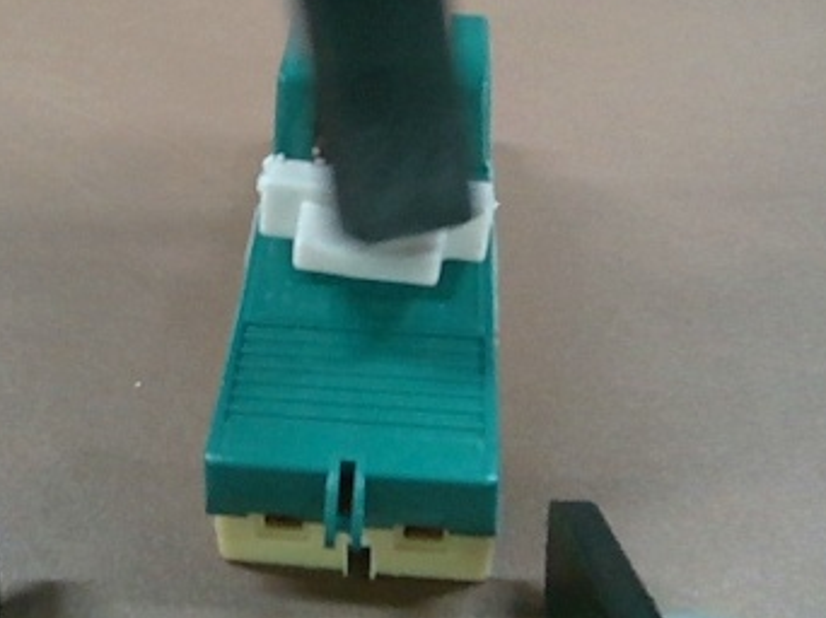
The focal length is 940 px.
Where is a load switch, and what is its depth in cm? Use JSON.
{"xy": [358, 387], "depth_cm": 14.5}
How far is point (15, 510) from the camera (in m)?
0.16
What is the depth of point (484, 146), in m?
0.18
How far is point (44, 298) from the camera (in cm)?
20.3
